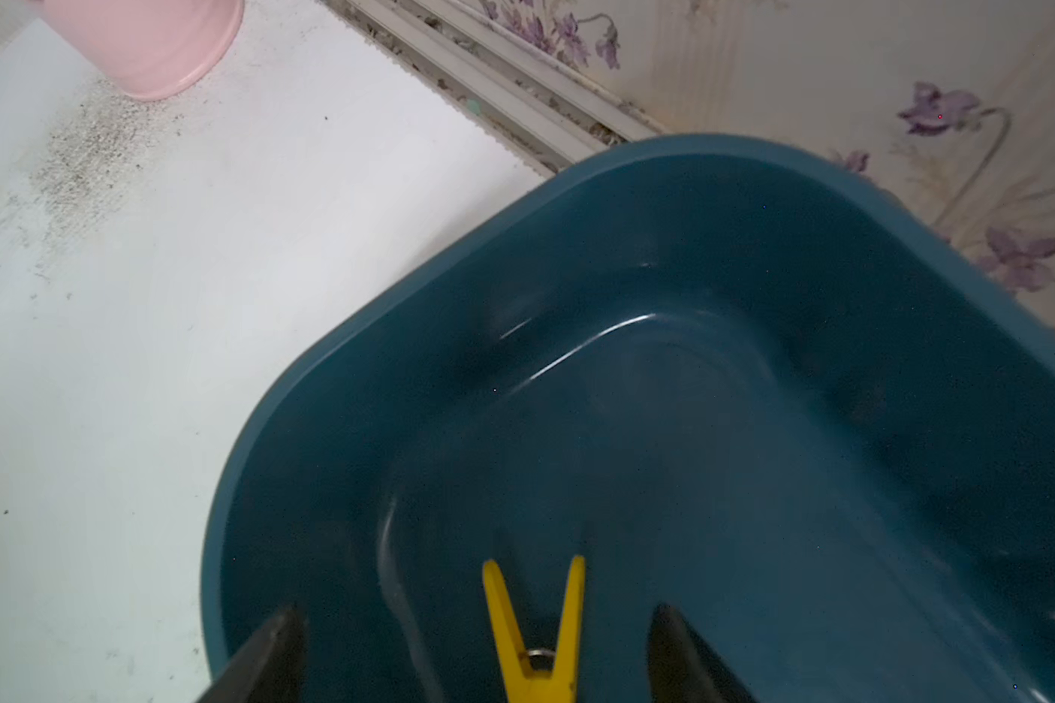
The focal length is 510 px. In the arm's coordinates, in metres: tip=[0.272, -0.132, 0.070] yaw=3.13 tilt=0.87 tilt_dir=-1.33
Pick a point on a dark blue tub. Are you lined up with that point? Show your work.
Dark blue tub: at (758, 224)
Going straight down, the gripper lands at: (533, 603)
Gap right in the image ≈ 0.067 m
Gap up in the image ≈ 0.085 m
Image right, in the arm's axes = (cos(yaw), sin(yaw)) = (cos(3.13), sin(3.13)) = (-1.000, 0.012)
Image up, in the arm's axes = (-sin(yaw), cos(yaw)) = (-0.012, -1.000)
Move = gap right × image right + gap up × image up = 0.067 × (-1.000, 0.012) + 0.085 × (-0.012, -1.000) = (-0.068, -0.084) m
Goal = tip + move = (0.272, -0.132) + (-0.068, -0.084) = (0.204, -0.216) m
Length of the move = √((-0.068)² + (-0.084)²) = 0.108 m
Lined up (within 0.02 m)? 0.108 ≥ 0.02, so no
